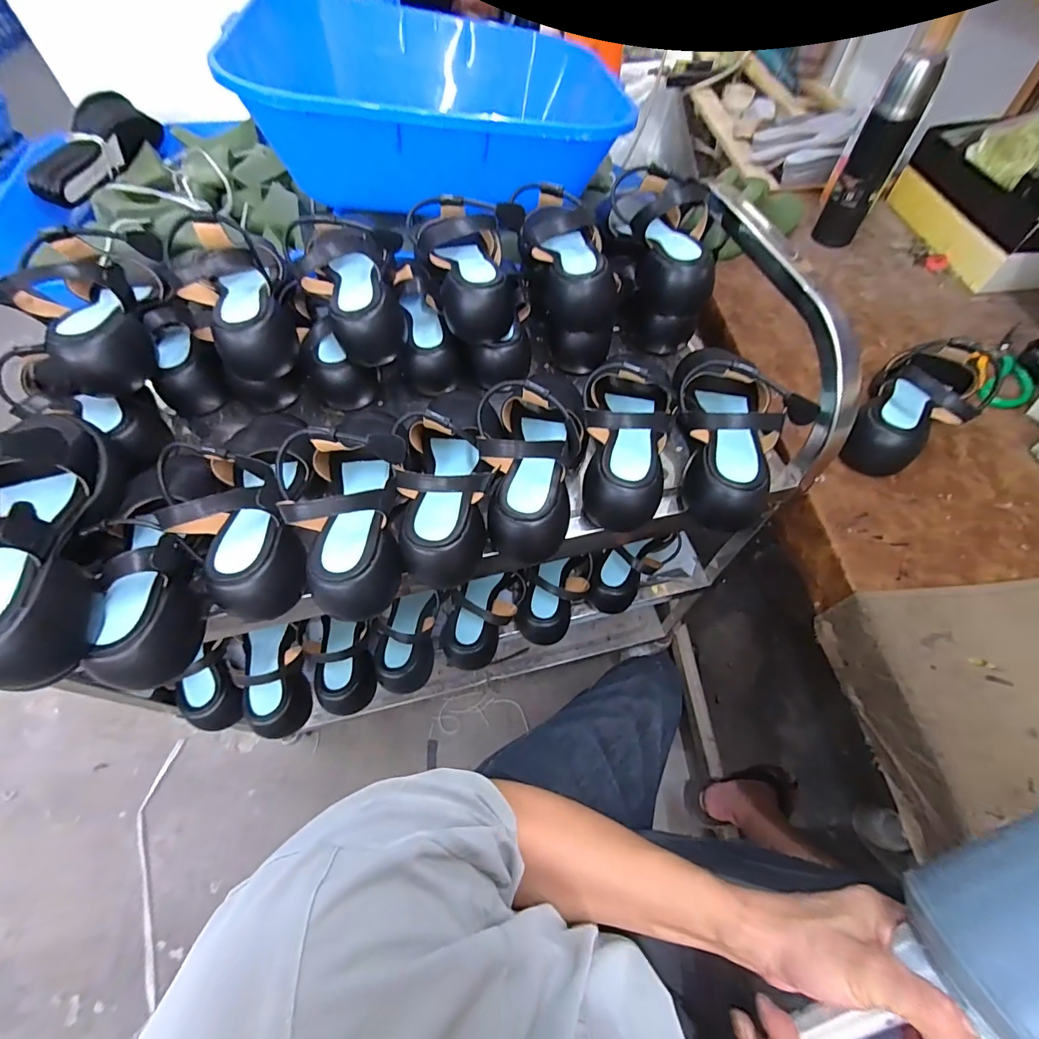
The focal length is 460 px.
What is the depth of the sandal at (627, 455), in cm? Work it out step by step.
Edges: (628, 359), (622, 532)
Physical size ≈ 18.1 cm
Apparent size = √((628 − 622)² + (532 − 359)²) = 173 px
Distance = focal length × physical size ÷ apparent size = 460 × 18.1 ÷ 173 = 48.1 cm
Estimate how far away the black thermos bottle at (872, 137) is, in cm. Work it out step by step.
Edges: (930, 50), (824, 246)
Physical size ≈ 35.4 cm
Apparent size = √((930 − 824)² + (246 − 50)²) = 223 px
Distance = focal length × physical size ÷ apparent size = 460 × 35.4 ÷ 223 = 73.0 cm
